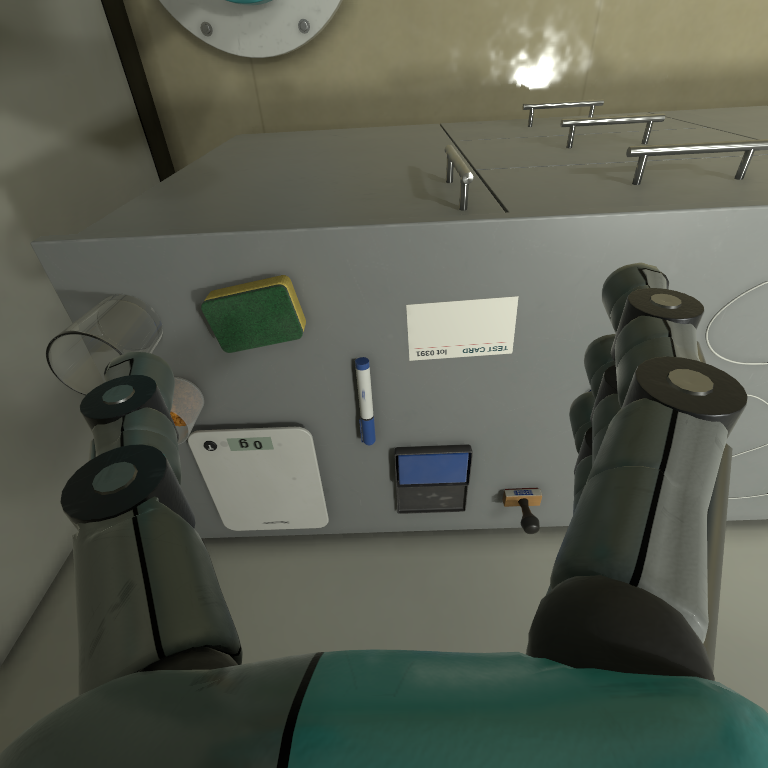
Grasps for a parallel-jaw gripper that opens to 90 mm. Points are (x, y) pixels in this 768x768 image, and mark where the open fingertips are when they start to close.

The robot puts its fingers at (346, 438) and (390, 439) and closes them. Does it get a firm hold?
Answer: No

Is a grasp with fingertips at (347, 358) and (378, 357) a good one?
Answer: No

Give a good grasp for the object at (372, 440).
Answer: [[351, 401], [380, 400]]

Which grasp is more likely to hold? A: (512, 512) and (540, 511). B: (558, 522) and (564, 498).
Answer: A

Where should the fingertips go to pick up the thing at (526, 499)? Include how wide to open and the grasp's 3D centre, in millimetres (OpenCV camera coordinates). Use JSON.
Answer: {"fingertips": [[509, 517], [545, 509]], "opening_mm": 53, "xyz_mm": [214, 194, 667]}

